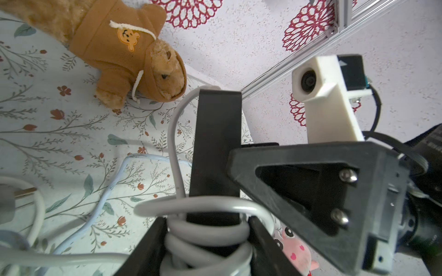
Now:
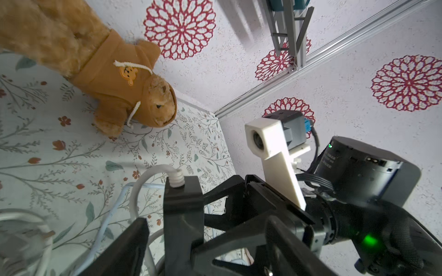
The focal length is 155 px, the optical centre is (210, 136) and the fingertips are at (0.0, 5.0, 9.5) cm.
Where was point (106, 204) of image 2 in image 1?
[107, 178]
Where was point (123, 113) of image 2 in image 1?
[124, 83]
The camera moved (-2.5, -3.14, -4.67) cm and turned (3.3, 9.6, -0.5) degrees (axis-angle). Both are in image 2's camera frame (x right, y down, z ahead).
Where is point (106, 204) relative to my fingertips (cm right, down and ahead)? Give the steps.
In image 1: (107, 178)
Lens distortion: small
Corrected for the turn = (107, 178) rotated by (-3.3, -9.6, 0.5) degrees = (61, 193)
Shift in x = 61 - 106 = -45 px
Pixels from centre = 61 - 210 = -149 px
Depth = (focal length × move right - pixels from centre × move ahead) / shift = (155 × (-2.5) - (-149) × (-4.67)) / (-45) = (-387.5 - 695.83) / (-45) = -1083.33 / (-45) = 24.1 cm
Right of the camera ≈ -16.1 cm
Down from the camera ≈ 9.8 cm
From the fingertips = (right, down, depth) - fingertips = (-16.1, 9.8, 24.1) - (0.0, 5.0, 9.5) = (-16.1, 4.8, 14.6) cm
If I closed now, would that point be between the fingertips? no
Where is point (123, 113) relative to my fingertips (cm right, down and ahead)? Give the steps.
In image 1: (124, 83)
Lens distortion: small
Corrected for the turn = (124, 83) rotated by (-3.3, -9.6, 0.5) degrees = (89, 86)
Shift in x = 89 - 123 = -34 px
Pixels from centre = 89 - 210 = -121 px
Depth = (focal length × move right - pixels from centre × move ahead) / shift = (155 × (-2.5) - (-121) × (-4.67)) / (-34) = (-387.5 - 565.07) / (-34) = -952.57 / (-34) = 28.0 cm
Right of the camera ≈ -15.7 cm
Down from the camera ≈ -4.0 cm
From the fingertips = (right, down, depth) - fingertips = (-15.7, -4.0, 28.0) - (0.0, 5.0, 9.5) = (-15.7, -9.0, 18.5) cm
If I closed now, would that point be between the fingertips? no
